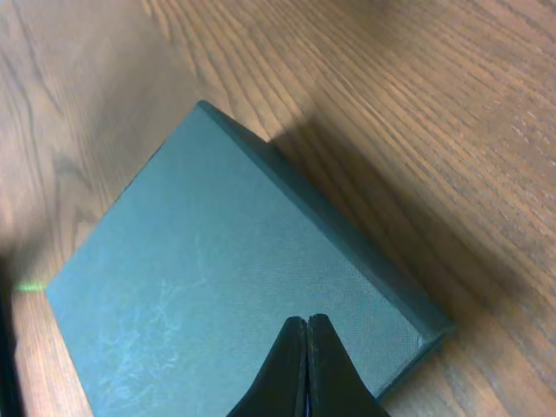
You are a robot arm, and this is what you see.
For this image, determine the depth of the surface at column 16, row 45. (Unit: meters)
0.66 m

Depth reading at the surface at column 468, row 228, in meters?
0.23 m

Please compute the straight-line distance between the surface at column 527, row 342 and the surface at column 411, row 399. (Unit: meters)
0.07 m

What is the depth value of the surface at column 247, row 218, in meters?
0.21 m

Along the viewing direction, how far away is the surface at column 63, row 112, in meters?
0.52 m

